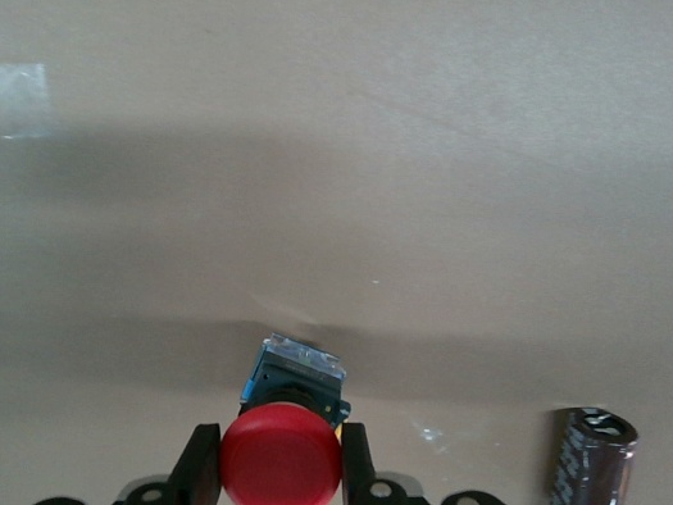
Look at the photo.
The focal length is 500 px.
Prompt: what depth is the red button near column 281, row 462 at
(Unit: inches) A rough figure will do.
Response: Close to 6 inches.

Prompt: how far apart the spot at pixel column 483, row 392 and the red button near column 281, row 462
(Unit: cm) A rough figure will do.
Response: 14 centimetres or so.

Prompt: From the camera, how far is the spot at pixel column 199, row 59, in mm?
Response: 204 millimetres or so.

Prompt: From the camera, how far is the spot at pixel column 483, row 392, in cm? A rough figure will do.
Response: I'd estimate 25 centimetres.

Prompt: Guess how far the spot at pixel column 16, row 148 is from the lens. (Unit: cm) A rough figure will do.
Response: 21 centimetres.

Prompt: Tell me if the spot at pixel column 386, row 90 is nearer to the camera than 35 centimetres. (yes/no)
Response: Yes.

